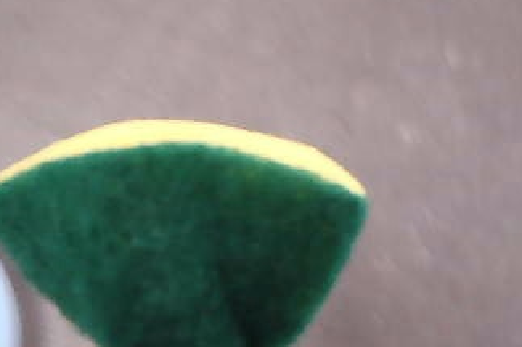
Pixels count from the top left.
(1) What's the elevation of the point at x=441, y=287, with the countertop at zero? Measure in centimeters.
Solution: 0.0 cm
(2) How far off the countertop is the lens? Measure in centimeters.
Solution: 35.4 cm
